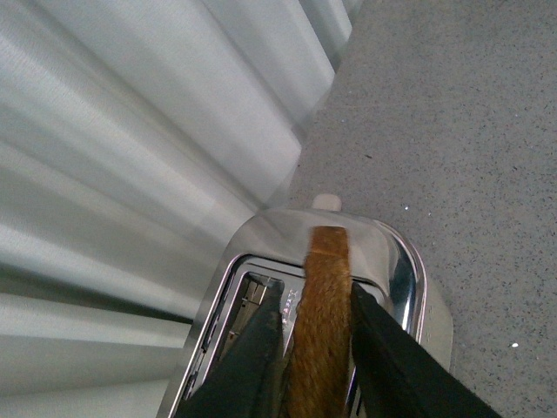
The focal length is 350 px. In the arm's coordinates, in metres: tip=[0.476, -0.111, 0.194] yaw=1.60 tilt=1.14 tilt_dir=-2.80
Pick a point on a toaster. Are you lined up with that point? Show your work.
Toaster: pixel (396, 271)
Spot straight below the gripper: (306, 290)
Error right in the image ≈ 0.001 m
Error up in the image ≈ 0.039 m
Image right, in the arm's axes = (cos(yaw), sin(yaw)) = (cos(1.60), sin(1.60)) = (-0.029, 1.000)
Image up, in the arm's axes = (-sin(yaw), cos(yaw)) = (-1.000, -0.029)
Move = error right × image right + error up × image up = 0.001 × (-0.029, 1.000) + 0.039 × (-1.000, -0.029) = (-0.039, 0.000) m
Goal = tip + move = (0.476, -0.111) + (-0.039, 0.000) = (0.437, -0.111) m
Distance to move = √((-0.039)² + 0.000²) = 0.039 m
Lined up (within 0.02 m)? 0.039 ≥ 0.02, so no
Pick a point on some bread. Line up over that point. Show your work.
Bread: pixel (321, 323)
Spot straight below the gripper: (306, 290)
Error right in the image ≈ 0.007 m
Error up in the image ≈ -0.011 m
Image right, in the arm's axes = (cos(yaw), sin(yaw)) = (cos(1.60), sin(1.60)) = (-0.029, 1.000)
Image up, in the arm's axes = (-sin(yaw), cos(yaw)) = (-1.000, -0.029)
Move = error right × image right + error up × image up = 0.007 × (-0.029, 1.000) + (-0.011) × (-1.000, -0.029) = (0.011, 0.007) m
Goal = tip + move = (0.476, -0.111) + (0.011, 0.007) = (0.487, -0.104) m
Distance to move = √(0.011² + 0.007²) = 0.013 m
Lined up already (within 0.02 m)? 0.013 < 0.02, so yes
